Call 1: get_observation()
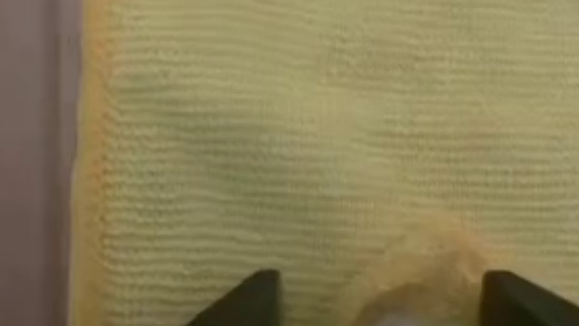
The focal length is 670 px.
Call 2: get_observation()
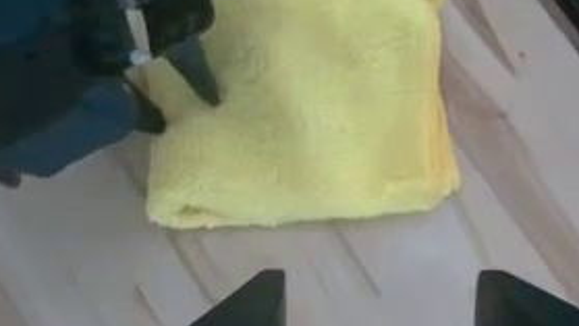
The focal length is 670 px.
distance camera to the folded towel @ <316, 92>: 334 mm
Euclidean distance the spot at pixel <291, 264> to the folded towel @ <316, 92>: 86 mm
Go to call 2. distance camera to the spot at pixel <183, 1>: 266 mm
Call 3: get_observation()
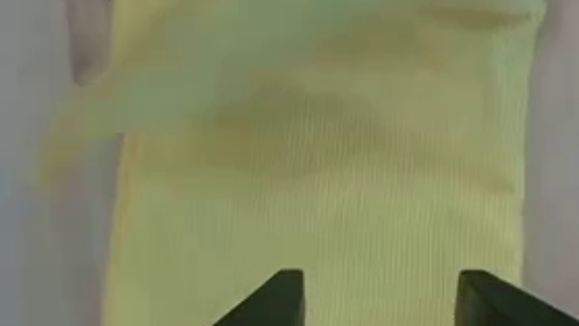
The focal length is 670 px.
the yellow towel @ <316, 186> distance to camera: 278 mm
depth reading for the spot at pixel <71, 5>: 291 mm
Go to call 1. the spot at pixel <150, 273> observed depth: 111 mm
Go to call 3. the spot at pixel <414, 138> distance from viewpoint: 278 mm
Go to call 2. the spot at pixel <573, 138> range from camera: 355 mm
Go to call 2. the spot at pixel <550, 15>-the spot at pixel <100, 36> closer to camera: the spot at pixel <100, 36>
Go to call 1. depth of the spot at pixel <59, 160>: 112 mm
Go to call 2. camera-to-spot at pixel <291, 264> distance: 333 mm
